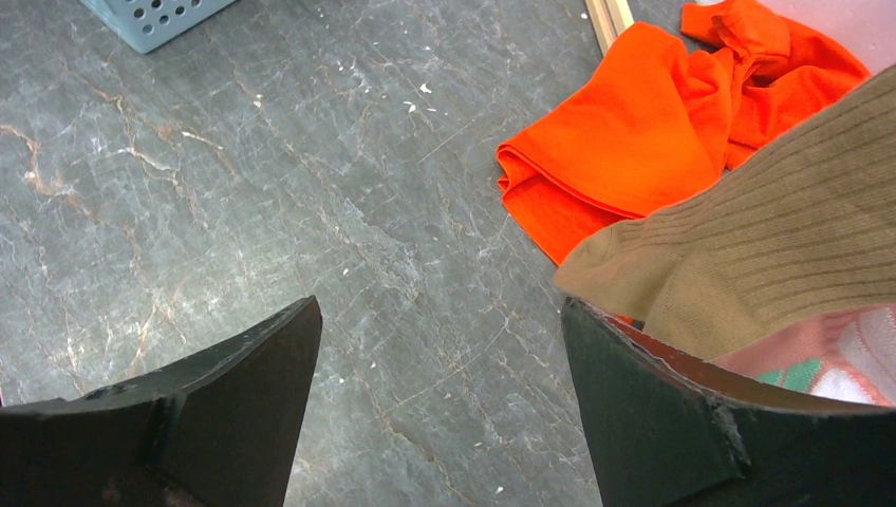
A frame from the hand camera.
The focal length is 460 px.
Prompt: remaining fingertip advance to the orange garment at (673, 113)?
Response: 249 millimeters

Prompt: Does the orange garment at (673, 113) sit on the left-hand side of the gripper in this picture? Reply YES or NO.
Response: NO

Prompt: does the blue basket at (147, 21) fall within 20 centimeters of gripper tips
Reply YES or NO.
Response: NO

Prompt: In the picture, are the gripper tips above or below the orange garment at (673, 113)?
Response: below

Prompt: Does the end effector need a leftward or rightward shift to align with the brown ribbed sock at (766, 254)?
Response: right

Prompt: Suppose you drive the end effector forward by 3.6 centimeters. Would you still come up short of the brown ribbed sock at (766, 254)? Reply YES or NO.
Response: NO

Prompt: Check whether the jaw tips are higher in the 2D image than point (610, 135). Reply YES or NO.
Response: NO

